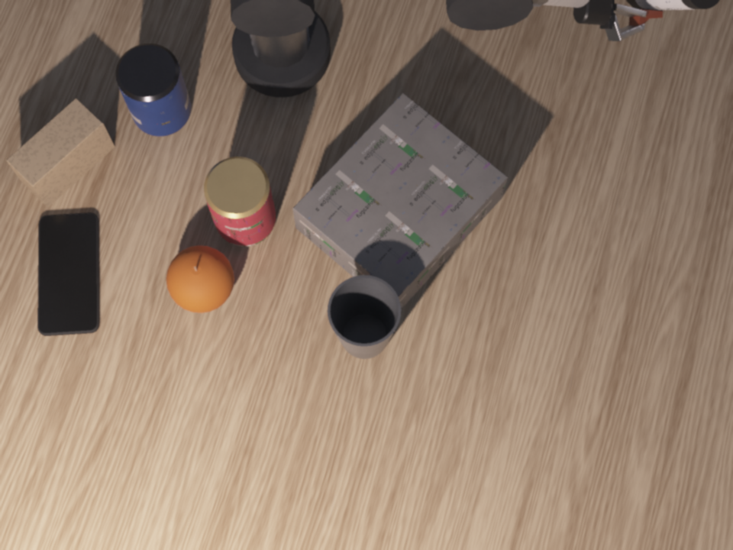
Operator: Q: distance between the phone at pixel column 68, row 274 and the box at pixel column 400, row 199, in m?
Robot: Approx. 0.40 metres.
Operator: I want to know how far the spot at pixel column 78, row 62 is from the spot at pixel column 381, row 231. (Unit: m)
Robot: Approx. 0.46 metres.
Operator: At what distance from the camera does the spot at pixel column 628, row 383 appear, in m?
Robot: Approx. 1.48 metres.
